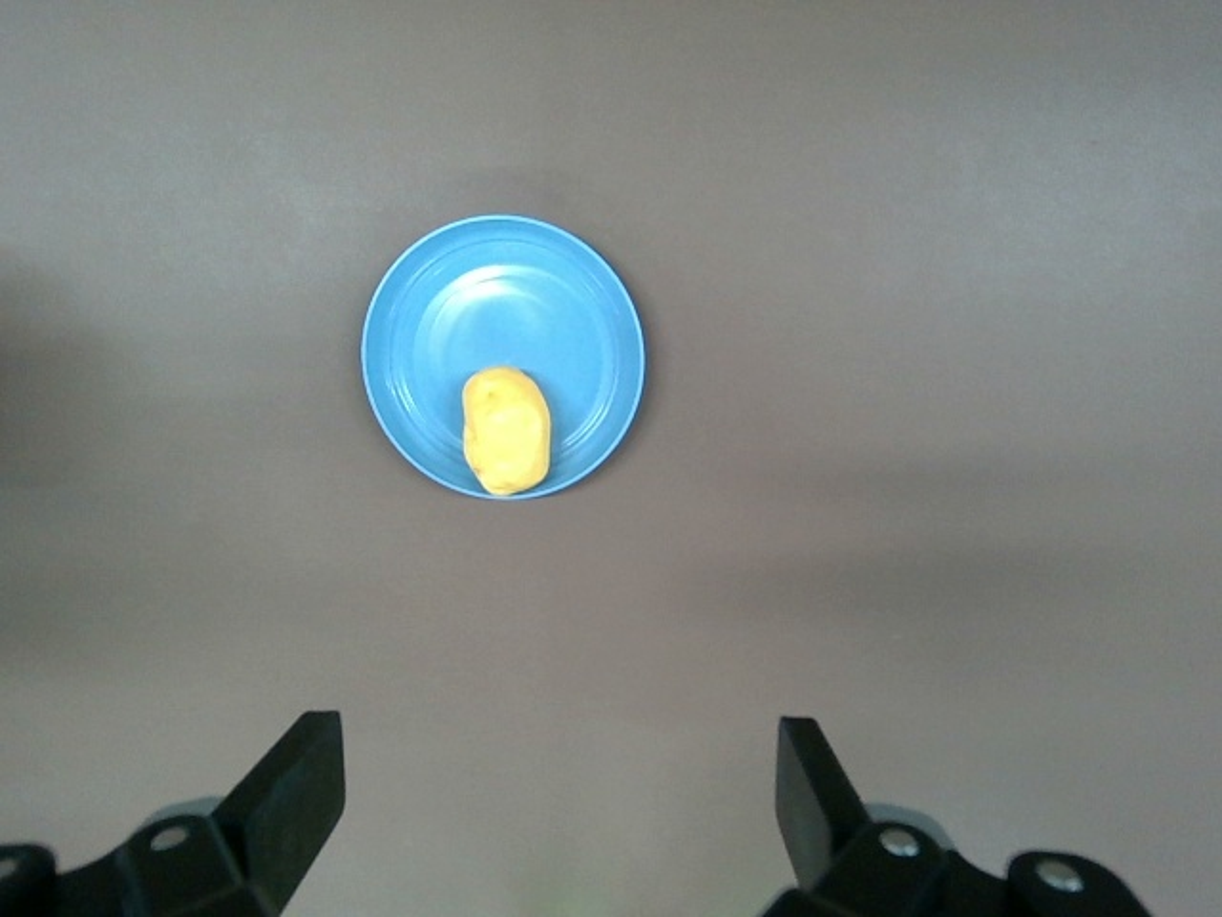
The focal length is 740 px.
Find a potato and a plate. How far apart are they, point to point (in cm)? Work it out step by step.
Potato: at (506, 419), depth ≈ 49.7 cm
Plate: at (493, 291), depth ≈ 53.1 cm
Difference in the image plane ≈ 9.5 cm
Depth difference = 53.1 - 49.7 = 3.4 cm
Total distance = sqrt(difference in the image plane^2 + depth difference^2) = sqrt(9.5^2 + 3.4^2) = 10.1 cm
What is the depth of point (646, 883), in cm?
63.3
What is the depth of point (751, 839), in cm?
62.4
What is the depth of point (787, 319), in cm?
54.0
